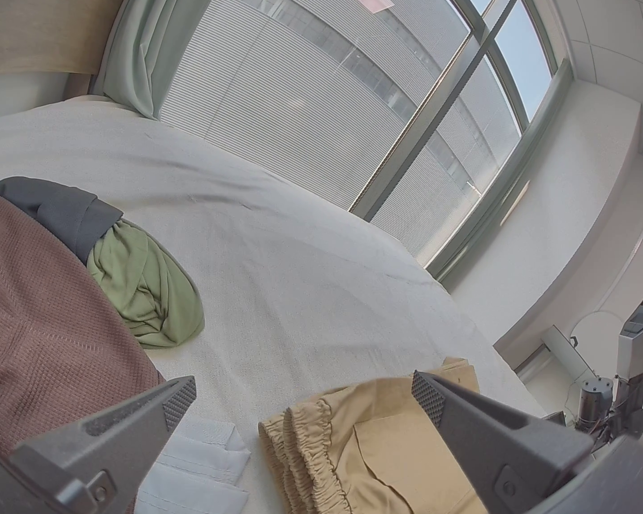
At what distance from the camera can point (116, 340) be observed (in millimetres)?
124

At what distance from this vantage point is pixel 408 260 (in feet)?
4.114

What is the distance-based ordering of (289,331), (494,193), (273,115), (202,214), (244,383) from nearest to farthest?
(244,383), (289,331), (202,214), (273,115), (494,193)

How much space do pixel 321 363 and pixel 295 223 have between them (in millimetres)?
438

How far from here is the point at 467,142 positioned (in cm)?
149.0

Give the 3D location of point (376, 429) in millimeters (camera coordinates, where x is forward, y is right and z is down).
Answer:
(200, 60, 175)

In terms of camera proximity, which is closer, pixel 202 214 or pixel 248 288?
pixel 248 288

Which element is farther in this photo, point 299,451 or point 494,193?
point 494,193

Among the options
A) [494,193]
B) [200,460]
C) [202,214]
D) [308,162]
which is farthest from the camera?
[494,193]

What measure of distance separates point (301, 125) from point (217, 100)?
44.0 cm

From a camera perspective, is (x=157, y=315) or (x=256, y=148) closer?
(x=157, y=315)

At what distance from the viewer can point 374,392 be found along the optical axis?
0.208m

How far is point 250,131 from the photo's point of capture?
1028 mm

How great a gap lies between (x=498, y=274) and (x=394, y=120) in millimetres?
1515

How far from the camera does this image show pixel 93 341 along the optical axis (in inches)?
4.28

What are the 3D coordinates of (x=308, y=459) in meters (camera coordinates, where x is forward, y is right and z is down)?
(0.127, -0.006, 0.139)

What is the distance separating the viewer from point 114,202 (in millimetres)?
242

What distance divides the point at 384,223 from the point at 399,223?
137 millimetres

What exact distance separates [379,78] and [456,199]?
1156 mm

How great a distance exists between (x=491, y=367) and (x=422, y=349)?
18.51 inches

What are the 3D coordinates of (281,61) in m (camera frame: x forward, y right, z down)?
(0.891, -0.171, -0.934)

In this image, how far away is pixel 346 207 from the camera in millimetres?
1518

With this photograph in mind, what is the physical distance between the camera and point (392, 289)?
668mm
